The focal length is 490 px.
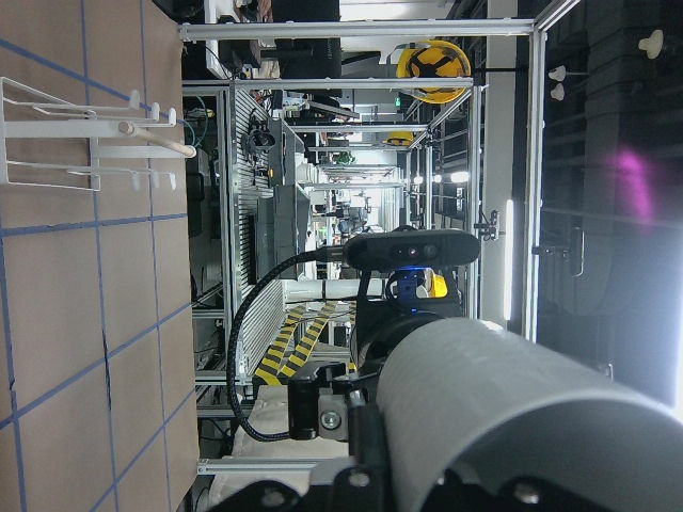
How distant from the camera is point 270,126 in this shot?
229.5 cm

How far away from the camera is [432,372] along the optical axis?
0.130m

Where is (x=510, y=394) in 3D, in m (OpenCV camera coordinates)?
(0.034, 0.028, 0.100)

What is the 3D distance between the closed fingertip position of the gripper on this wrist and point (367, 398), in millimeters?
60

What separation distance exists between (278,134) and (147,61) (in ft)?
4.094

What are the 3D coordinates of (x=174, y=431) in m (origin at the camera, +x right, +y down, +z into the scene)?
(-0.420, 0.428, 1.221)

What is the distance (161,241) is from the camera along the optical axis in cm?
114.6

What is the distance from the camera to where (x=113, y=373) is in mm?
916

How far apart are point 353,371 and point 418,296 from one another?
0.077 meters

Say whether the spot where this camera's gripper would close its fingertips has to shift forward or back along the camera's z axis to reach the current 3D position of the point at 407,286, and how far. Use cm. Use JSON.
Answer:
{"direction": "forward", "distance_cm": 13.2}

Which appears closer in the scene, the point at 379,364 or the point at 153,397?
the point at 379,364

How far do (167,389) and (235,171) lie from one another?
3.161 ft

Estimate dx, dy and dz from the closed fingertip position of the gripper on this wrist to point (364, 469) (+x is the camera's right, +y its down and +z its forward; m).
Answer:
(-0.008, -0.008, -0.045)

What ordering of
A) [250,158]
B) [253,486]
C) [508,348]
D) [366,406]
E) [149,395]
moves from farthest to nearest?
[250,158] → [149,395] → [366,406] → [508,348] → [253,486]

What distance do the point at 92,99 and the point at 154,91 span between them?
0.283m

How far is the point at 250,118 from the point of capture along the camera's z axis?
2066mm

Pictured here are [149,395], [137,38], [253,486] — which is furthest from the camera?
[149,395]

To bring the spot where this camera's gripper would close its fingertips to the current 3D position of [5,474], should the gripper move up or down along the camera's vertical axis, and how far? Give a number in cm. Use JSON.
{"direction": "down", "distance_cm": 21.9}

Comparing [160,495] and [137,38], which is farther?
[160,495]

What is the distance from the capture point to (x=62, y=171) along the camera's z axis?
0.755 m

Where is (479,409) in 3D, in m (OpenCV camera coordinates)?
(0.027, 0.031, 0.100)

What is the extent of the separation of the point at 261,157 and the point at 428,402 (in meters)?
2.107

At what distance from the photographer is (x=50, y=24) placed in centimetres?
72.5

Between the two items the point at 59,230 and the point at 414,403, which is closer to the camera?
the point at 414,403

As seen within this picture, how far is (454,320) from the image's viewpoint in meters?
0.169

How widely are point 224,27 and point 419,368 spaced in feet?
4.271

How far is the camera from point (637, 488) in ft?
0.434
